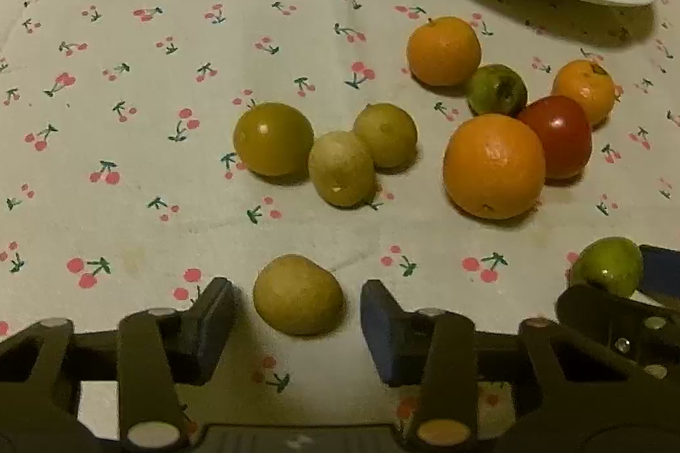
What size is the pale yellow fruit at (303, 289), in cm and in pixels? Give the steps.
Actual span ≈ 2.4 cm
Edge pixels: (278, 330), (318, 266)
Span in pixels = √((318 - 278)² + (330 - 266)²) = 75 px
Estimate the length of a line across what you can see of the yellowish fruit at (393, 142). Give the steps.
Actual span ≈ 2.8 cm
Edge pixels: (369, 104), (407, 164)
Span in pixels = √((407 - 369)² + (164 - 104)²) = 71 px
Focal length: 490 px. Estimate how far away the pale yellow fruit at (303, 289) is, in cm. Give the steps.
Distance = focal length · actual span / span in pixels = 490 · 2.4 / 75 = 15.7 cm
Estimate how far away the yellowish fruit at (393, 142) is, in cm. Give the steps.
Distance = focal length · actual span / span in pixels = 490 · 2.8 / 71 = 19.3 cm
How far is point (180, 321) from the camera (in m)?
0.11
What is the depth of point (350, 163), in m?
0.18
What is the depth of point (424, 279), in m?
0.17
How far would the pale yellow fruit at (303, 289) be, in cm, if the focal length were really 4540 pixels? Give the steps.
Distance = focal length · actual span / span in pixels = 4540 · 2.4 / 75 = 145.3 cm
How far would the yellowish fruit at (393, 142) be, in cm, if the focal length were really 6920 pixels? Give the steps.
Distance = focal length · actual span / span in pixels = 6920 · 2.8 / 71 = 272.9 cm
